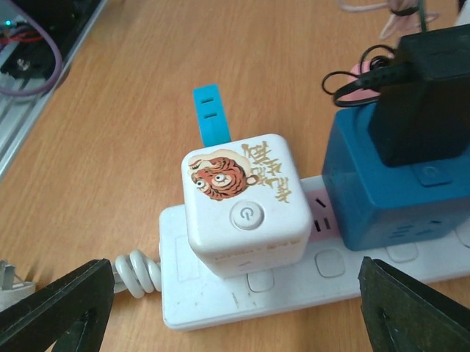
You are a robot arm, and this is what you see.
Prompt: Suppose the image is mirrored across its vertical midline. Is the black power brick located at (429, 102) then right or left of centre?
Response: left

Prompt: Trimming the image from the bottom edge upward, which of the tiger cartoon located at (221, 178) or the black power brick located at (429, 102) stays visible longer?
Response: the black power brick

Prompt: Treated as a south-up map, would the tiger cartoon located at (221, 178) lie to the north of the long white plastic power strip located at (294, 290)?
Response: no

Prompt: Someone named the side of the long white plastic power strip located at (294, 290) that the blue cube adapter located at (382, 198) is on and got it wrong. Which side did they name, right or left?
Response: left

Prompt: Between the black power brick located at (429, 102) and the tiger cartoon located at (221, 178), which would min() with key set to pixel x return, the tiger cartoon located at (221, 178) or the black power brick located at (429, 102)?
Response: the tiger cartoon

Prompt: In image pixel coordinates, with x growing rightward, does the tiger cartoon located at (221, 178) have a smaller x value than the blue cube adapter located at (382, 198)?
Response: yes

